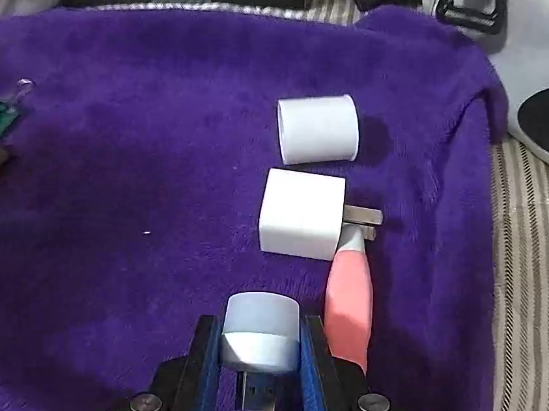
1. If a function returns true when its first argument is nearer the camera, does `check(the pale USB light, the white roll)` return true?
(A) yes
(B) no
A
2. If the items were listed from top to bottom as they appear in the image, would the white roll come before the white charger cube at (304, 212)?
(A) no
(B) yes
B
3. To crop the white roll out of the photo while keeping the white charger cube at (304, 212), which edge should you trim from: bottom or top?
(A) top
(B) bottom
A
